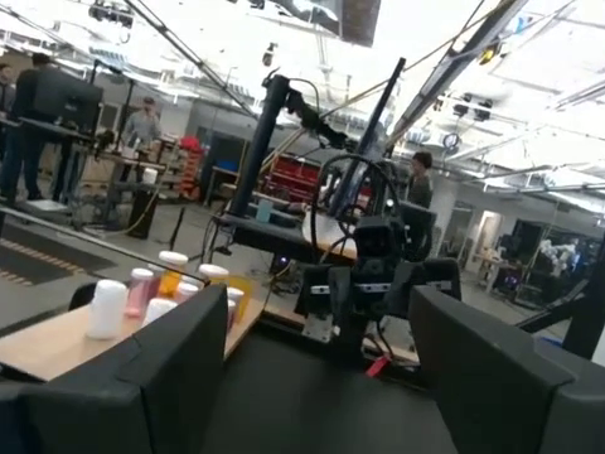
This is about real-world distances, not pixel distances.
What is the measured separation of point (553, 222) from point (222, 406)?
5516 millimetres

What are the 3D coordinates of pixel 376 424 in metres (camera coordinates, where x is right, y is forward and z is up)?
(0.097, 0.542, -0.262)

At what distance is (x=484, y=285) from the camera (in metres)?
5.173

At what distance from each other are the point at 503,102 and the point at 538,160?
2.637 feet

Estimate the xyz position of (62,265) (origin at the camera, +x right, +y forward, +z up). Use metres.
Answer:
(-1.844, 3.030, -0.295)

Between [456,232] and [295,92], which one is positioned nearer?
[295,92]

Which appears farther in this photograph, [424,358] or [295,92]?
[295,92]

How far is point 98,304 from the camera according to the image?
0.441 metres

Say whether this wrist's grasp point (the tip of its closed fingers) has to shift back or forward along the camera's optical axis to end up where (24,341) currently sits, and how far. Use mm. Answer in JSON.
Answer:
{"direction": "forward", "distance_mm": 287}

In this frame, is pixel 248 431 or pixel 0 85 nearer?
pixel 248 431

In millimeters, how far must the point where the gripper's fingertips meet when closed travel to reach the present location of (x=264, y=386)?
484

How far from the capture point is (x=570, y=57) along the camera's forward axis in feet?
12.744

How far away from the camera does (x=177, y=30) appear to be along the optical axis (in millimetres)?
4979

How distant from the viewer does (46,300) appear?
7.894 ft

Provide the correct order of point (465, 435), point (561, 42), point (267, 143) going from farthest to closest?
point (561, 42), point (267, 143), point (465, 435)

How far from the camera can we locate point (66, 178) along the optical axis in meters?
4.272

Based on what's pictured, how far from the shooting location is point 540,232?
198.50 inches

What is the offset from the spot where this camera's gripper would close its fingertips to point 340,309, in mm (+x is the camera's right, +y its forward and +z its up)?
(38, 349, -72)

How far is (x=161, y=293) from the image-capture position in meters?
0.627

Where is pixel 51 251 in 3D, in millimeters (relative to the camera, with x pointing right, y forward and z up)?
(-2052, 3215, -200)

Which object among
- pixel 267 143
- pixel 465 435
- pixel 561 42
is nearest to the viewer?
pixel 465 435

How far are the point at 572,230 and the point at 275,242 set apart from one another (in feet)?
16.813

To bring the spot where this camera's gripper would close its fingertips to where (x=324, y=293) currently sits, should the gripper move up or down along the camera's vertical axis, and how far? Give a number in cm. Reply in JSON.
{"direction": "down", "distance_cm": 6.5}

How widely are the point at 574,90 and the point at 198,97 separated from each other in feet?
13.743

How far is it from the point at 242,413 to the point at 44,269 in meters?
2.978

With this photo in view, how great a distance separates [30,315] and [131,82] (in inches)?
144.90

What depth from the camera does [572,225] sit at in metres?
4.993
